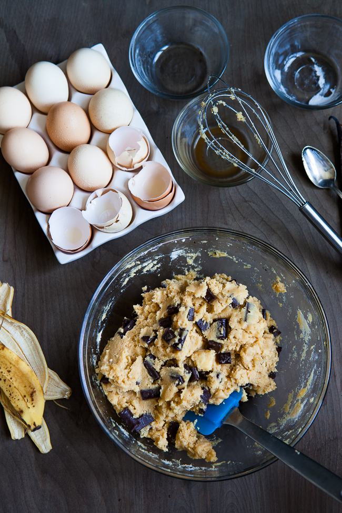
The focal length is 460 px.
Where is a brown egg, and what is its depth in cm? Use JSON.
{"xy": [68, 126], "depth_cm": 46.6}
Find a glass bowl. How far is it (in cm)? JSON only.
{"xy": [259, 283], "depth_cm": 48.0}
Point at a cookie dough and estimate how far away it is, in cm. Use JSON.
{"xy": [188, 356], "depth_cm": 43.9}
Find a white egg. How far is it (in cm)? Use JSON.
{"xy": [46, 85], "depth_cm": 47.6}
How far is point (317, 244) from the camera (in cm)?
49.2
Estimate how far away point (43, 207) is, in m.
0.466
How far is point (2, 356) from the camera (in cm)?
47.7
